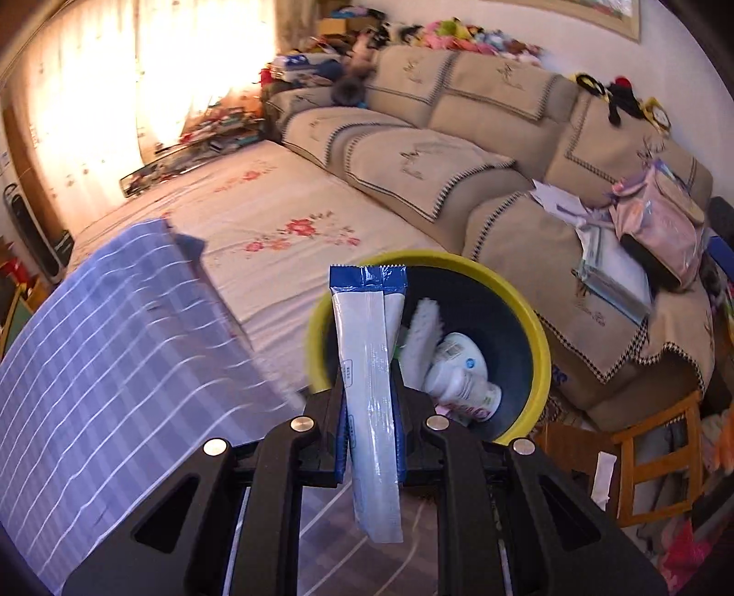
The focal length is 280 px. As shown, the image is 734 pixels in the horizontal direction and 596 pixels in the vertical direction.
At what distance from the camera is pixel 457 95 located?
46.15 inches

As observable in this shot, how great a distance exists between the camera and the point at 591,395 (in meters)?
0.67

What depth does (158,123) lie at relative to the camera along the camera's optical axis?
4.992 feet

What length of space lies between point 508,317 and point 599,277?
20.53 inches

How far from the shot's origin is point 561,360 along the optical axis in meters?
0.74

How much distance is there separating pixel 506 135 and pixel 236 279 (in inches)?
52.97

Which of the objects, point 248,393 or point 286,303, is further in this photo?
point 286,303

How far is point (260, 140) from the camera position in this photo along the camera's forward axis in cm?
192.0

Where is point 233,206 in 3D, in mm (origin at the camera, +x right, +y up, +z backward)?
(-665, 490, -1270)

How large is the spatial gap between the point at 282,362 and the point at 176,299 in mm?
530

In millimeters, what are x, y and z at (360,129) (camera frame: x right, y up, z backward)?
(-19, 880, -1238)

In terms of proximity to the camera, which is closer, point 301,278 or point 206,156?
point 301,278

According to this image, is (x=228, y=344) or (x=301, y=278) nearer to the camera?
(x=228, y=344)

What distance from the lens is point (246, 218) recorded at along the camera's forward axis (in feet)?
3.90

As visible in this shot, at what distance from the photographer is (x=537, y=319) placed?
0.839 ft

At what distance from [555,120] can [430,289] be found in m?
1.26

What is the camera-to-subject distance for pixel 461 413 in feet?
0.93

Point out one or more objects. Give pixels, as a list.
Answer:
- blue checked cloth (104, 366)
- wooden stool (651, 462)
